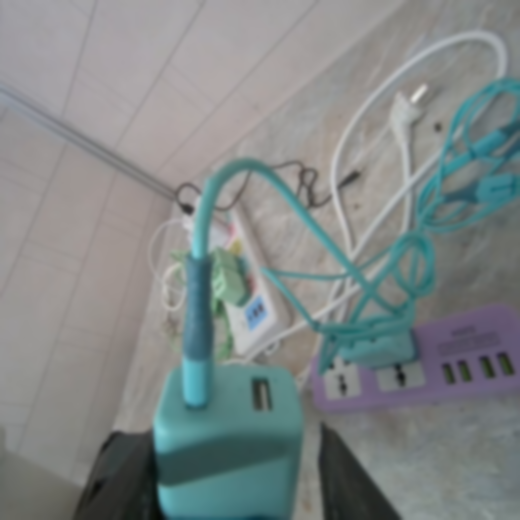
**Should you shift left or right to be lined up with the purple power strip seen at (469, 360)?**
Right

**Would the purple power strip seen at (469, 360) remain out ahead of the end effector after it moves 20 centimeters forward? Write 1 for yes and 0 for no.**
0

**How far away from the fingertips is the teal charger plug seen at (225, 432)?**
2.5 centimeters

